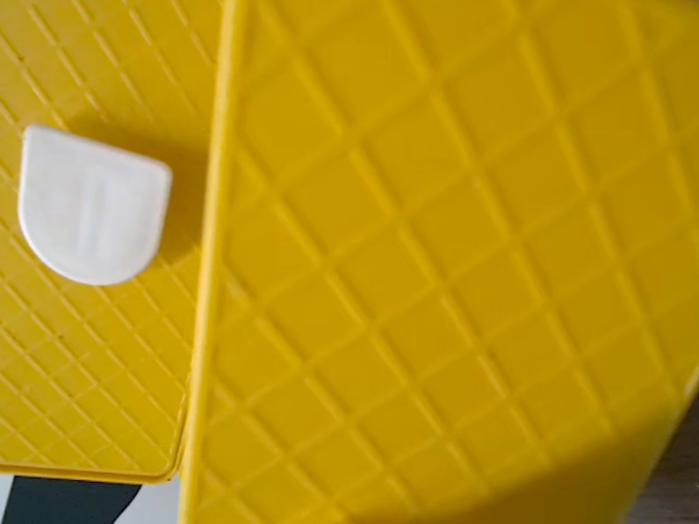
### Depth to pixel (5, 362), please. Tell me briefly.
The distance from the camera to pixel (5, 362) is 18.4 cm.

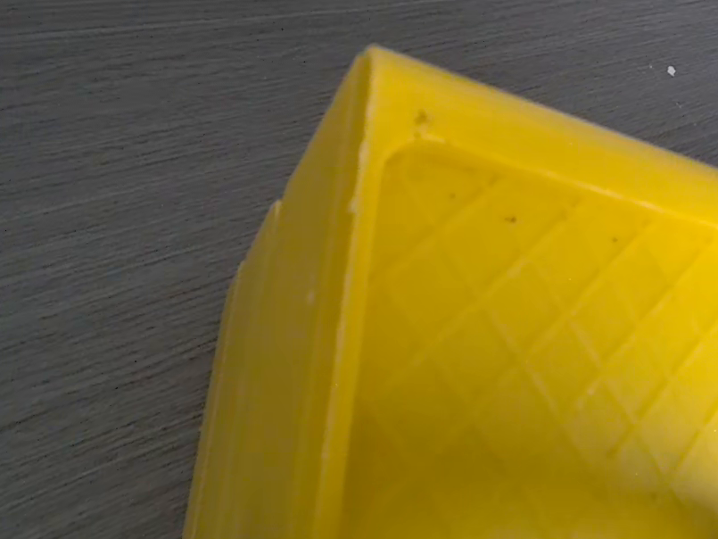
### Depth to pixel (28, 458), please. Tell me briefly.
The distance from the camera to pixel (28, 458) is 26.3 cm.

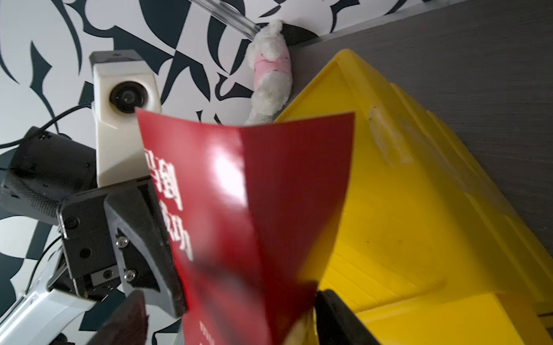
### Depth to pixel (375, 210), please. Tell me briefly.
The distance from the camera to pixel (375, 210) is 20.1 cm.

